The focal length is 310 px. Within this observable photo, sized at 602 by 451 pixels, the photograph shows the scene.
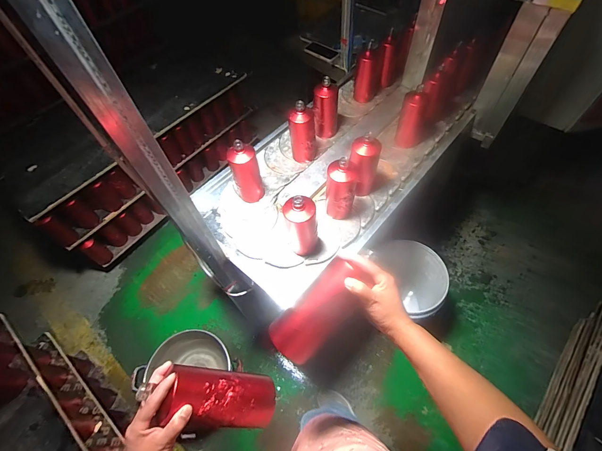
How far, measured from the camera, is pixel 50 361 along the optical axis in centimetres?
107.0

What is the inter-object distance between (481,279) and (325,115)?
110.6 centimetres

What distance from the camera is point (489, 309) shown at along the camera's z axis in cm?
141.8

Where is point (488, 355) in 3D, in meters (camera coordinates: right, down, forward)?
(0.788, 0.549, 1.308)

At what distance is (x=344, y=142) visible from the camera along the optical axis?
1102 mm

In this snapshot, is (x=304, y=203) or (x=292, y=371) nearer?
(x=304, y=203)

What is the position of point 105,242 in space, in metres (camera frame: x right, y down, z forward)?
(-0.920, 0.081, 1.461)

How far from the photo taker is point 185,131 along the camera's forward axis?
1.519 m

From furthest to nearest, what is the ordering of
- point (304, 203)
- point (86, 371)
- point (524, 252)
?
1. point (524, 252)
2. point (86, 371)
3. point (304, 203)

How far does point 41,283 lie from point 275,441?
4.435 ft

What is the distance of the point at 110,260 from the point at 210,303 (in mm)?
553

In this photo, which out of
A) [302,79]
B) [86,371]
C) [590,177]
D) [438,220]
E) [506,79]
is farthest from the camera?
[302,79]

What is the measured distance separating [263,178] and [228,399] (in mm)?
713

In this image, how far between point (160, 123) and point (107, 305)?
908mm

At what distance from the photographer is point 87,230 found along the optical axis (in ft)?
4.457

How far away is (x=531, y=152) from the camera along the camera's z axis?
60.43 inches

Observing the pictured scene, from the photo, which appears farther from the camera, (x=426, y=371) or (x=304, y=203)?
(x=304, y=203)

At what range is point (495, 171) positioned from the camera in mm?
1647

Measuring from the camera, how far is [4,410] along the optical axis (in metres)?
0.796

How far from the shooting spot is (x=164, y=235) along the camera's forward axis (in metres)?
1.739

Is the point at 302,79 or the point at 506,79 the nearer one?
the point at 506,79

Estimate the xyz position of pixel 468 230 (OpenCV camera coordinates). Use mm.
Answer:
(876, 26, 1628)

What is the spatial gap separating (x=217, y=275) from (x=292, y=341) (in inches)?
18.70
